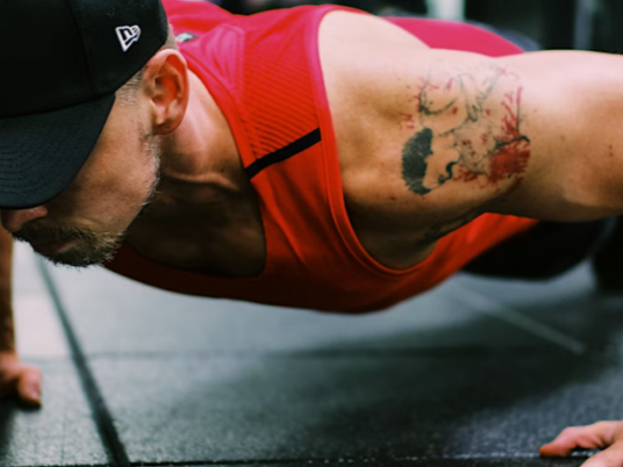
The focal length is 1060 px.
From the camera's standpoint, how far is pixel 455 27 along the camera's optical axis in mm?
1364

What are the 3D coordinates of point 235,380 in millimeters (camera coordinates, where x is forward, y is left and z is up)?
(1524, 109, -209)

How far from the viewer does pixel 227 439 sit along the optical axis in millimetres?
1248

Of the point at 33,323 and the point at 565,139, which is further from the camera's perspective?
the point at 33,323

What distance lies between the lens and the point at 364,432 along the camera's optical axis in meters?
1.30

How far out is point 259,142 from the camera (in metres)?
1.04

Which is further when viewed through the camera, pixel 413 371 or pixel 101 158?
pixel 413 371

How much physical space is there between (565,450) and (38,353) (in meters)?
0.83

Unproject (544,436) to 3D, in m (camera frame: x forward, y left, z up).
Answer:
(1.29, -0.28, -0.24)

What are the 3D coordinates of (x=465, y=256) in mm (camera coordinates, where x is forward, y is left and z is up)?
(1349, -193, -28)

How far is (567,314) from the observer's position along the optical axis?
6.82 ft

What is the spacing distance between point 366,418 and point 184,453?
0.27 m

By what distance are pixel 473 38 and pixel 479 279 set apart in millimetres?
1280

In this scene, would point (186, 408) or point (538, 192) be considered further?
point (186, 408)

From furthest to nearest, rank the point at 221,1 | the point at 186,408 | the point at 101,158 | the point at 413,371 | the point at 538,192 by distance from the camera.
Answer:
the point at 221,1, the point at 413,371, the point at 186,408, the point at 538,192, the point at 101,158

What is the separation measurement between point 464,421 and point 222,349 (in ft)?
1.63

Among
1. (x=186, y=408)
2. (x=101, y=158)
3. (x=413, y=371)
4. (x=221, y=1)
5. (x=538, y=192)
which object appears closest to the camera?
(x=101, y=158)

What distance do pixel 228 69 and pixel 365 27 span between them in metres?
0.17

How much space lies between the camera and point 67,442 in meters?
1.21

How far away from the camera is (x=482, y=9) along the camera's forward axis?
13.5 ft

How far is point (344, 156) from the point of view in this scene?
3.41 feet

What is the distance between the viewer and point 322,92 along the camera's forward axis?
3.38 ft

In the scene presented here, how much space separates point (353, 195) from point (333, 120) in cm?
8
